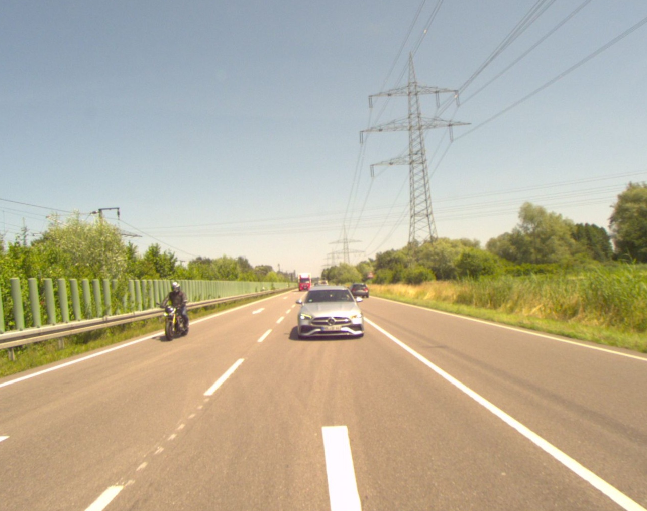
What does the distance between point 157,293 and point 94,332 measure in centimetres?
653

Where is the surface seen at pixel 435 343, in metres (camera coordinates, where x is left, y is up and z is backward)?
(-2.87, -2.29, -11.80)

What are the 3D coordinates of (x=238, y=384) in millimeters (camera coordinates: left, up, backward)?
(1443, -2189, -7572)

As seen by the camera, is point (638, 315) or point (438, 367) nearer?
point (438, 367)

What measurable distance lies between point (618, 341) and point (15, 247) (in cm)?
1696

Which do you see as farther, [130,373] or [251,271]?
[251,271]

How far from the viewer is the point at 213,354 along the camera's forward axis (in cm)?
1097

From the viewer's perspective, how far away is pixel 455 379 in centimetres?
744

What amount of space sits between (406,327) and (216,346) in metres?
6.94

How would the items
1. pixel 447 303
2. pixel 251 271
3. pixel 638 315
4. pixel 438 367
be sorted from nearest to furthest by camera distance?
pixel 438 367
pixel 638 315
pixel 447 303
pixel 251 271

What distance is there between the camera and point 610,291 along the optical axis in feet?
46.6

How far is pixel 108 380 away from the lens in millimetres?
8243

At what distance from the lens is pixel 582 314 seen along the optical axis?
48.0 feet

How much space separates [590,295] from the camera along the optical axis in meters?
14.1

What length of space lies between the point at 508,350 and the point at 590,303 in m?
5.93

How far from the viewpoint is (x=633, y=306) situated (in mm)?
12567

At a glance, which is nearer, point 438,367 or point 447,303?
point 438,367

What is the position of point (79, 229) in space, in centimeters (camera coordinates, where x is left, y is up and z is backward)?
(1090, 113, -2018)

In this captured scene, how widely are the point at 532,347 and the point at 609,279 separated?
579cm

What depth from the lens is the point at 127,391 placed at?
735 cm

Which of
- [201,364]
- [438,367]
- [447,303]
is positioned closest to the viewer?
[438,367]

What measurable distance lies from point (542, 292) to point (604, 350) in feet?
25.9

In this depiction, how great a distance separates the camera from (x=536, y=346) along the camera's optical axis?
10801 millimetres
